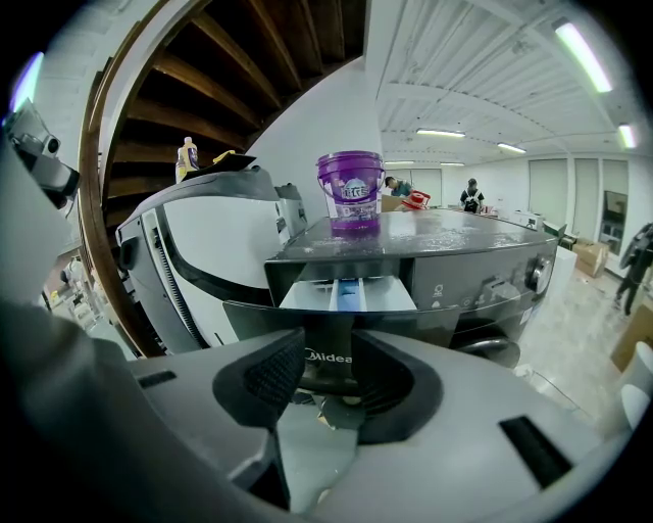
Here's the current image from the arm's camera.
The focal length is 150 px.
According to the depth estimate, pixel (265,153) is 136 cm from the camera.
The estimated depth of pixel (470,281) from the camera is 17 cm.
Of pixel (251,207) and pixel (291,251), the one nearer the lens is pixel (291,251).
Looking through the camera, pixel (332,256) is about 20 cm away.
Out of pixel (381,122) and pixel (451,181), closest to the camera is pixel (381,122).
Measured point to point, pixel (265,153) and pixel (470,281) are 184 cm apart.
